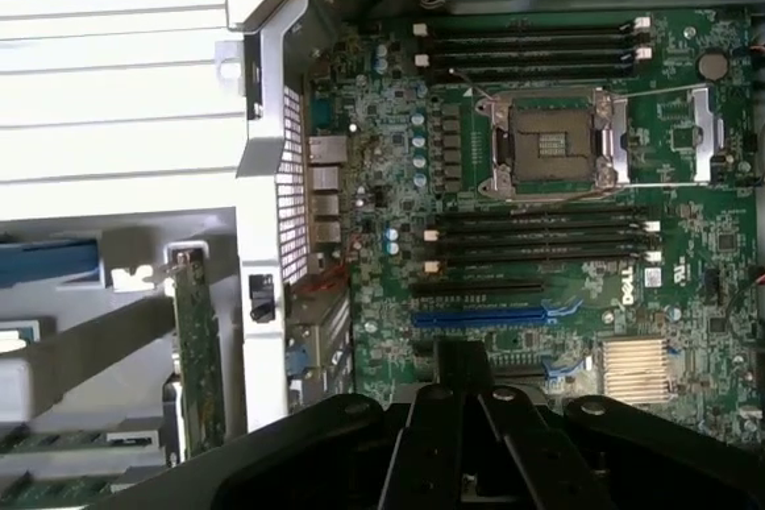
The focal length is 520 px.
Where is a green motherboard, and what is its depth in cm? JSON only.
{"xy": [601, 278], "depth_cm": 35.7}
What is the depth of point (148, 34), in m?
0.38
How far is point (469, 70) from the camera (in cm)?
35.3
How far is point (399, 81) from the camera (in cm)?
35.4
